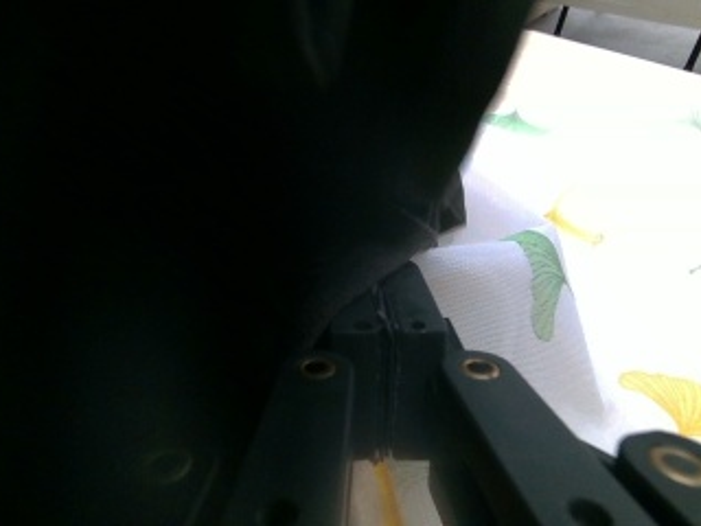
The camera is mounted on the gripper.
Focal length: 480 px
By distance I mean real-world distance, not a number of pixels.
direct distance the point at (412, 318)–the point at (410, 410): 1.5 centimeters
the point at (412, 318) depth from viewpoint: 8.0 centimeters
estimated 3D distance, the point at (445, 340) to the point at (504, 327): 6.0 centimeters
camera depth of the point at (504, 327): 13.0 centimeters
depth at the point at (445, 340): 7.7 centimeters
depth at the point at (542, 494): 4.9 centimeters
